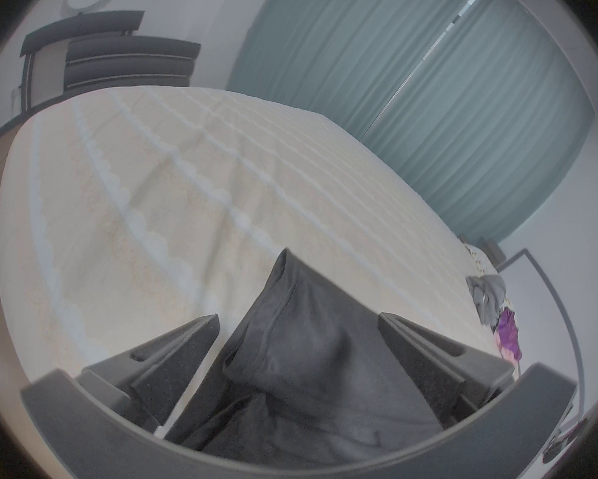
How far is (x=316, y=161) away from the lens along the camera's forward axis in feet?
1.129

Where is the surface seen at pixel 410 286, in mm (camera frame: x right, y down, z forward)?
(175, 75, 240)

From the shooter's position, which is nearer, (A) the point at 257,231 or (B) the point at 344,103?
(A) the point at 257,231

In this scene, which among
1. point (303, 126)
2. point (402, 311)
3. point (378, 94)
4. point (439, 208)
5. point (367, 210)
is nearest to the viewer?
point (402, 311)

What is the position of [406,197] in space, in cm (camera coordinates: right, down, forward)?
(46.0, -17.8, 65.7)

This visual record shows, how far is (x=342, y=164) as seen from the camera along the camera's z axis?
1.402ft

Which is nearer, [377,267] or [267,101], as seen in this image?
[377,267]

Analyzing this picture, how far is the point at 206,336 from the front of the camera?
76 millimetres

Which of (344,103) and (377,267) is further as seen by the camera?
(344,103)

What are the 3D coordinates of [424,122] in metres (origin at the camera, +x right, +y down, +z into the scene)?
(0.972, -0.896, 0.979)

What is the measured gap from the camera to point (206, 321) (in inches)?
3.08

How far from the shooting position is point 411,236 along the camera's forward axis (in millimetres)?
373

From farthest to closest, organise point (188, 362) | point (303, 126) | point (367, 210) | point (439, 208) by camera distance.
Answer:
point (439, 208) > point (303, 126) > point (367, 210) > point (188, 362)

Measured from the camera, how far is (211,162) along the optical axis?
180 millimetres

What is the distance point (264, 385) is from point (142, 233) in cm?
13.2

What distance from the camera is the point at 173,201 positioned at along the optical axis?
0.427ft

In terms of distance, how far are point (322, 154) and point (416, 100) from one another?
1.296m

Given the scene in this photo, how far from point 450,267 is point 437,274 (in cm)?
17.4

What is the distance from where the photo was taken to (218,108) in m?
0.288

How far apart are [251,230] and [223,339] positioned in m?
0.094

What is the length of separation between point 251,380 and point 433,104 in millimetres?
1702

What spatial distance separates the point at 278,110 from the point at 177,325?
0.673m

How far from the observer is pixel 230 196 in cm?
16.6
